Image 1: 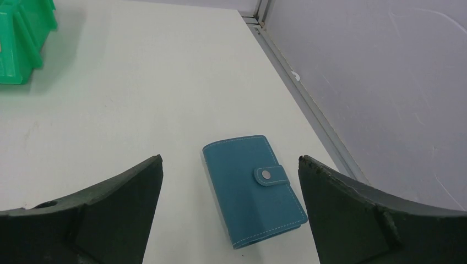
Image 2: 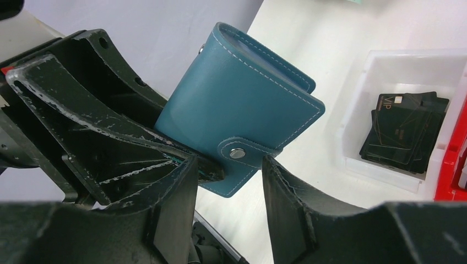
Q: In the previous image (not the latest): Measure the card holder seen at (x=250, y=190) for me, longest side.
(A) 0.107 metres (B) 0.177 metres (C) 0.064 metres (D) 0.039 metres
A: (A) 0.107 metres
